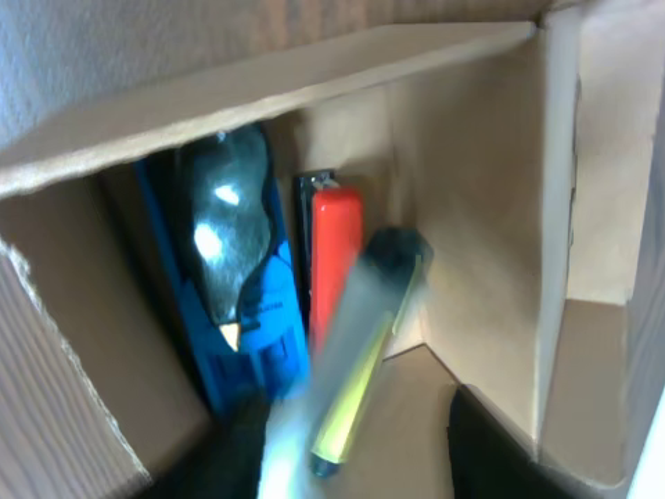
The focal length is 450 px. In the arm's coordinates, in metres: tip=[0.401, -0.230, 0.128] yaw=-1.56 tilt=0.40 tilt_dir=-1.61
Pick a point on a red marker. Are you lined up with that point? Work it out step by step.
Red marker: pixel (335, 201)
Where the gripper would land: (256, 235)
Offset right in the picture ≈ 0.033 m
Offset up in the picture ≈ 0.008 m
Picture right, in the arm's axes = (cos(yaw), sin(yaw)) = (cos(-1.56), sin(-1.56)) = (0.011, -1.000)
Picture up, in the arm's axes = (-sin(yaw), cos(yaw)) = (1.000, 0.011)
Move = offset right × picture right + offset up × picture up = 0.033 × (0.011, -1.000) + 0.008 × (1.000, 0.011) = (0.008, -0.033) m
Goal = tip + move = (0.401, -0.230) + (0.008, -0.033) = (0.409, -0.263) m
Length of the move = √(0.008² + (-0.033)²) = 0.034 m
Lined up (within 0.02 m)? 0.034 ≥ 0.02, so no
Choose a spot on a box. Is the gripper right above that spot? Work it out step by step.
Box: pixel (424, 106)
Where the gripper would land: (256, 235)
Offset right in the picture ≈ 0.081 m
Offset up in the picture ≈ 0.040 m
Picture right, in the arm's axes = (cos(yaw), sin(yaw)) = (cos(-1.56), sin(-1.56)) = (0.011, -1.000)
Picture up, in the arm's axes = (-sin(yaw), cos(yaw)) = (1.000, 0.011)
Move = offset right × picture right + offset up × picture up = 0.081 × (0.011, -1.000) + 0.040 × (1.000, 0.011) = (0.041, -0.081) m
Goal = tip + move = (0.401, -0.230) + (0.041, -0.081) = (0.442, -0.311) m
Length of the move = √(0.041² + (-0.081)²) = 0.091 m
Lined up (within 0.02 m)? 0.091 ≥ 0.02, so no
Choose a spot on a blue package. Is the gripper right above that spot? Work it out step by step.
Blue package: pixel (268, 368)
Where the gripper would land: (256, 235)
Offset right in the picture ≈ 0.002 m
Offset up in the picture ≈ -0.078 m
Picture right, in the arm's axes = (cos(yaw), sin(yaw)) = (cos(-1.56), sin(-1.56)) = (0.011, -1.000)
Picture up, in the arm's axes = (-sin(yaw), cos(yaw)) = (1.000, 0.011)
Move = offset right × picture right + offset up × picture up = 0.002 × (0.011, -1.000) + (-0.078) × (1.000, 0.011) = (-0.078, -0.003) m
Goal = tip + move = (0.401, -0.230) + (-0.078, -0.003) = (0.323, -0.233) m
Length of the move = √((-0.078)² + (-0.003)²) = 0.078 m
Lined up (within 0.02 m)? 0.078 ≥ 0.02, so no
